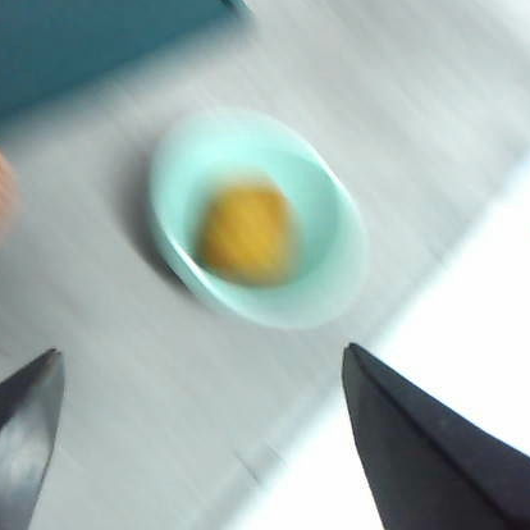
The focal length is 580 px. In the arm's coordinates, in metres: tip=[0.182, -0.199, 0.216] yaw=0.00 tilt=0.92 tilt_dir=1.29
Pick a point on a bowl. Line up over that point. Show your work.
Bowl: at (219, 145)
Spot straight below the gripper: (73, 473)
Offset right in the picture ≈ 0.071 m
Offset up in the picture ≈ 0.199 m
Picture right, in the arm's axes = (cos(yaw), sin(yaw)) = (cos(0.00), sin(0.00)) = (1.000, 0.000)
Picture up, in the arm's axes = (-sin(yaw), cos(yaw)) = (0.000, 1.000)
Move = offset right × picture right + offset up × picture up = 0.071 × (1.000, 0.000) + 0.199 × (0.000, 1.000) = (0.071, 0.199) m
Target = tip + move = (0.182, -0.199) + (0.071, 0.199) = (0.253, 0.000) m
Length of the move = √(0.071² + 0.199²) = 0.211 m
Lined up before moving (within 0.02 m)? 0.211 ≥ 0.02, so no
